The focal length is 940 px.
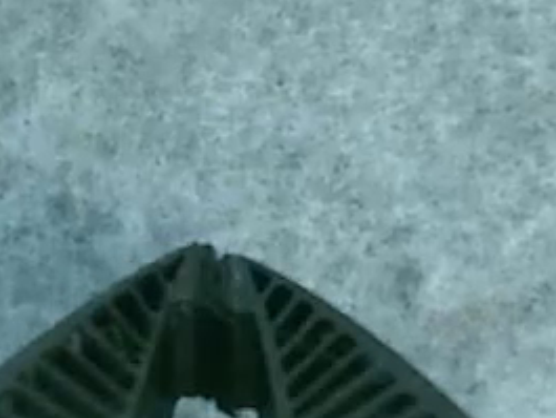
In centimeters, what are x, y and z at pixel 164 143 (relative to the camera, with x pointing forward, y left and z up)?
(14.8, 1.8, 1.0)

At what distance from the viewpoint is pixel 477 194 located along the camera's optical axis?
0.146m

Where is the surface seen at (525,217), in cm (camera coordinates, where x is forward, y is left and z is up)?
(14.6, -3.8, -0.1)

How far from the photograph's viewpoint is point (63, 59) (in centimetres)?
15.1

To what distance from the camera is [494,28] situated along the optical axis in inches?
5.89

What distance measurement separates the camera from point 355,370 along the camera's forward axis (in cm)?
10.5

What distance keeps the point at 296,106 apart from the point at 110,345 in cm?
5.6

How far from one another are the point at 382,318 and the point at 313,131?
0.099ft

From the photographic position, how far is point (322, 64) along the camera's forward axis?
149 millimetres

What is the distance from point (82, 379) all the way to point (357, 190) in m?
0.059

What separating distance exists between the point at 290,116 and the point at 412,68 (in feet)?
0.069

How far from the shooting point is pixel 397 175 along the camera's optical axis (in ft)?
0.482

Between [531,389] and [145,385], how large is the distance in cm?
6.6

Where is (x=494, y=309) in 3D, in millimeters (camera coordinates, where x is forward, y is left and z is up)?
(144, -32, -15)

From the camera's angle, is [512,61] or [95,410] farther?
[512,61]

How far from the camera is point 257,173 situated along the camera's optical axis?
0.147 m

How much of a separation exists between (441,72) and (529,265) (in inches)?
1.28

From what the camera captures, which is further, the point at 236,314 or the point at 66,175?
the point at 66,175

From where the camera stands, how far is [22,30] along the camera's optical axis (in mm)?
152

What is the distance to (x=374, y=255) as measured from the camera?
0.477 ft
